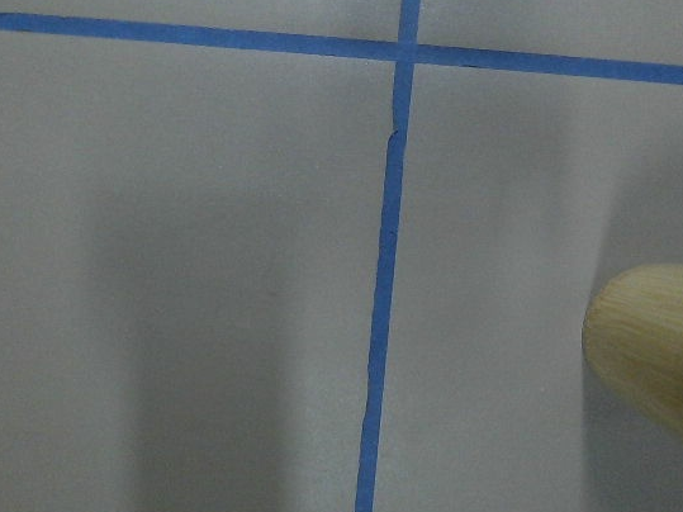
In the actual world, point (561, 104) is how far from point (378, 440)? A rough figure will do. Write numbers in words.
Twenty-one centimetres
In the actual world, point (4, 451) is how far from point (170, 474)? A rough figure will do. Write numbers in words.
Ten centimetres
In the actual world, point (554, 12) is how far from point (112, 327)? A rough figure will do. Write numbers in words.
Thirty centimetres
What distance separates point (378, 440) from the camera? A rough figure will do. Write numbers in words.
Thirty-three centimetres
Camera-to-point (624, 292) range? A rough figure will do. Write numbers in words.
Twenty-nine centimetres
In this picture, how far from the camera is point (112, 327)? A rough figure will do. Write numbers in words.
Thirty-four centimetres
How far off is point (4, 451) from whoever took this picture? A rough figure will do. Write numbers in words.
Thirty-four centimetres
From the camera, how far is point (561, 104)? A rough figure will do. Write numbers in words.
Thirty-two centimetres
